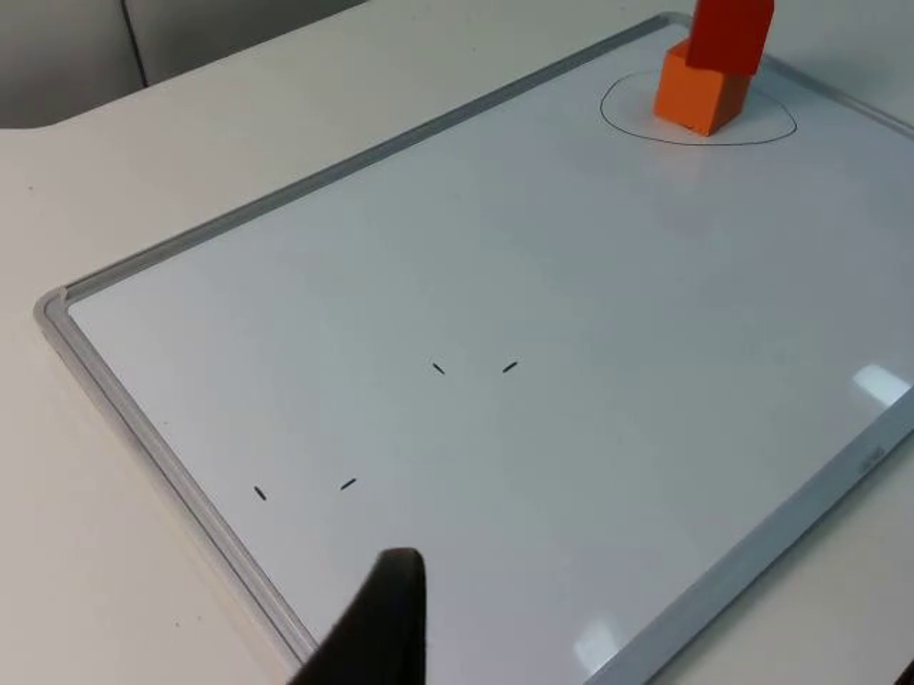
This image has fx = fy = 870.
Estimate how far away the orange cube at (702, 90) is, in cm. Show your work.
Real span ≈ 7.0 cm
Opposite edges: (661, 74), (742, 107)
Span in the image = √((742 − 661)² + (107 − 74)²) = 87 px
Distance = focal length × real span ÷ span in the image = 870 × 7.0 ÷ 87 = 70.0 cm
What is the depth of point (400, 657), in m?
0.083
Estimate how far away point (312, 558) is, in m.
0.426
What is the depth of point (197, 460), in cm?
46.5
